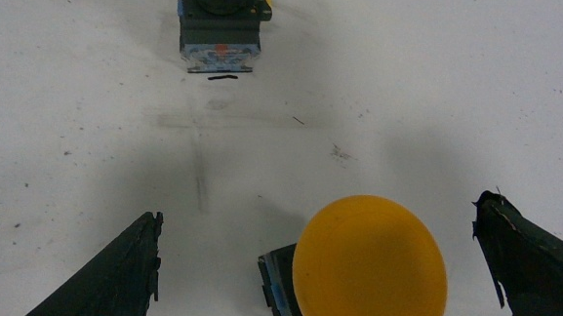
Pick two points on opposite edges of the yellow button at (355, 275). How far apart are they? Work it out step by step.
Physical span ≈ 3.7 cm
Edge pixels: (293, 275), (446, 275)
Span in the image = 446 - 293 = 153 px
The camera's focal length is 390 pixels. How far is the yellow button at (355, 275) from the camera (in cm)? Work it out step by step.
Depth = focal length · physical span / span in the image = 390 · 3.7 / 153 = 9.4 cm
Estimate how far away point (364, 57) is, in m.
0.207
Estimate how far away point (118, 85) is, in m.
0.180
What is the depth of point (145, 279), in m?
0.093
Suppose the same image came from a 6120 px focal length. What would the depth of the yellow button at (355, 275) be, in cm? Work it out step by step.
Depth = focal length · physical span / span in the image = 6120 · 3.7 / 153 = 148.0 cm
